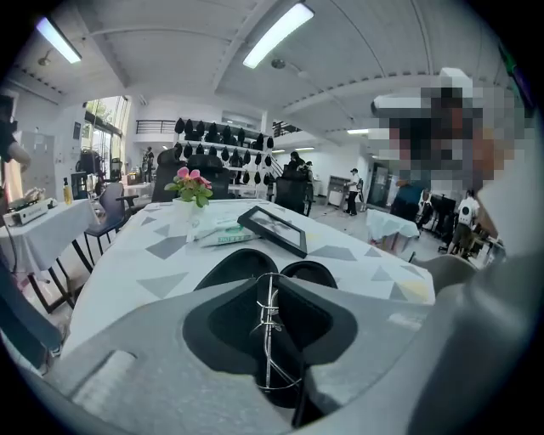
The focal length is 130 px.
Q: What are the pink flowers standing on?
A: The pink flowers are on the table with the triangle pattern.
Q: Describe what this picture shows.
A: A fisheye view from a gripper over a white table patterned with grey triangles, with pink flowers and a black-framed object on it, in a large bright workshop-like room with chairs, shelves and people in the background.
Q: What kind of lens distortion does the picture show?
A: Fisheye, with dark corners
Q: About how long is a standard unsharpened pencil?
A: About 19 cm (7.5 inches)
Q: Straight-line distance, point (264, 150) to point (259, 193)? Reply in plain English.
A: The distance of point (264, 150) from point (259, 193) is about 3.5 feet.
Q: How far away does the point at pixel (240, 262) sit from the point where this was shot? Reply in plain English.
A: In camera coordinates, the point at pixel (240, 262) has a depth of 0.6 feet.
